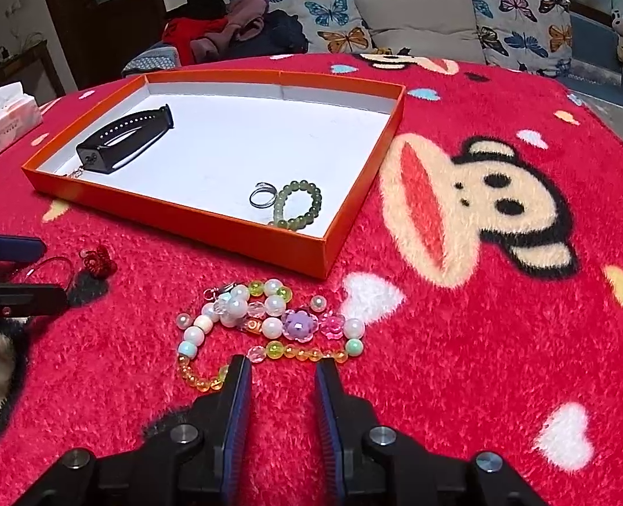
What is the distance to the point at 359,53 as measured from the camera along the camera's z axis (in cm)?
141.0

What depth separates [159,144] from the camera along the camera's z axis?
28.8 centimetres

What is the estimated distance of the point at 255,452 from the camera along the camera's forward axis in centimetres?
12.3

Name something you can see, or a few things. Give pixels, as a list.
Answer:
- bright beaded bracelet (268, 329)

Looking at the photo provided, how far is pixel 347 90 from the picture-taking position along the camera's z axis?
0.962ft

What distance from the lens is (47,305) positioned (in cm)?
15.9

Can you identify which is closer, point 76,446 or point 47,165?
point 76,446

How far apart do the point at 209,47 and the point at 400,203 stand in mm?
1403

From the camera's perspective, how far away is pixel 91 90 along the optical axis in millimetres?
490

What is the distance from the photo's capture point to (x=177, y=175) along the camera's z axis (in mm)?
251

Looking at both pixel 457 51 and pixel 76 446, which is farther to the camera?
pixel 457 51

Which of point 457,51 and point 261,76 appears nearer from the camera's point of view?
point 261,76

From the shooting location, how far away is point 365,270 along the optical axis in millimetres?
184

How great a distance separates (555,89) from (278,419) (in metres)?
0.497

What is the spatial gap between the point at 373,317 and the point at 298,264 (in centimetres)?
4.6

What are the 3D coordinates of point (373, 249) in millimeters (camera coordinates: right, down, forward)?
(34, -2, 194)

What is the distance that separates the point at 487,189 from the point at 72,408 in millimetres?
277

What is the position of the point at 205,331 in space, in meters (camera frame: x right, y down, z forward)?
(-0.050, 0.037, 0.160)
